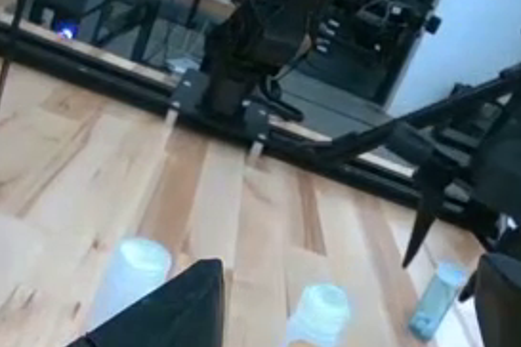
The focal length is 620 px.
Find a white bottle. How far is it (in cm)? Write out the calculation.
Location: (321, 313)
Opposite edges: (289, 320), (338, 342)
Apparent size = sqrt((338 - 289)^2 + (342 - 320)^2) = 54 px
True size: about 3.2 cm
Distance = focal length * true size / apparent size = 620 * 3.2 / 54 = 36.7 cm
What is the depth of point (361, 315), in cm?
49.7
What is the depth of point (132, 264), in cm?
32.4
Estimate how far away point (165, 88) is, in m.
0.76
